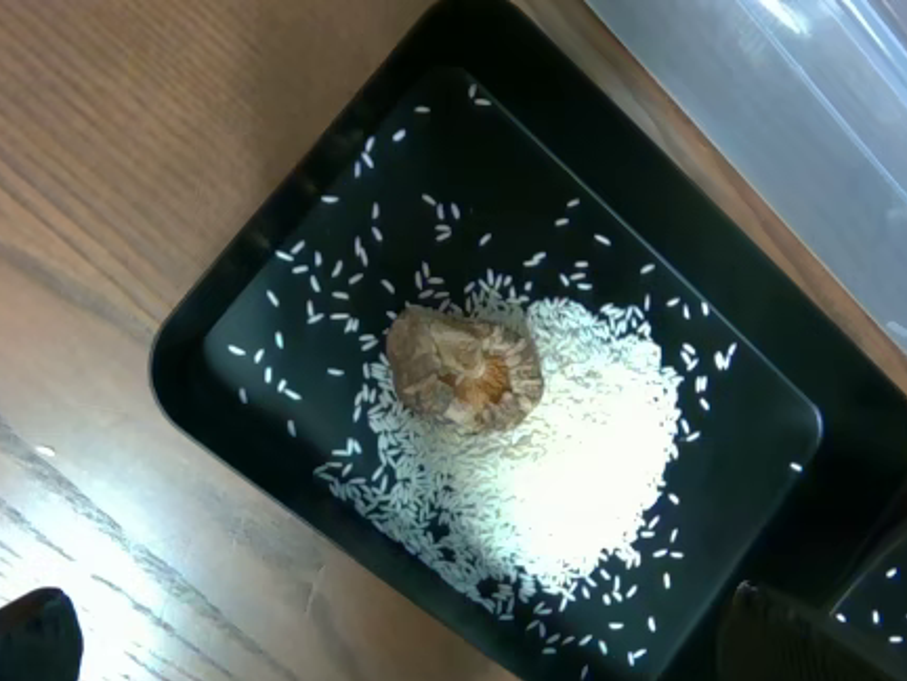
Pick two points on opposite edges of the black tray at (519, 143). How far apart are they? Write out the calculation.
Real size: about 28.9 cm
Opposite edges: (292, 174), (819, 602)
Size in the image = sqrt((819 - 292)^2 + (602 - 174)^2) = 679 px
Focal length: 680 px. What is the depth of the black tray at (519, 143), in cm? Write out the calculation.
Distance = focal length * real size / size in the image = 680 * 28.9 / 679 = 28.9 cm
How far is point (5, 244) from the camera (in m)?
0.245
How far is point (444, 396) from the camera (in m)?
0.264
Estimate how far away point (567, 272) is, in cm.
28.9
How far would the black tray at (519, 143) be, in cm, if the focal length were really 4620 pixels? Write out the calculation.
Distance = focal length * real size / size in the image = 4620 * 28.9 / 679 = 196.6 cm
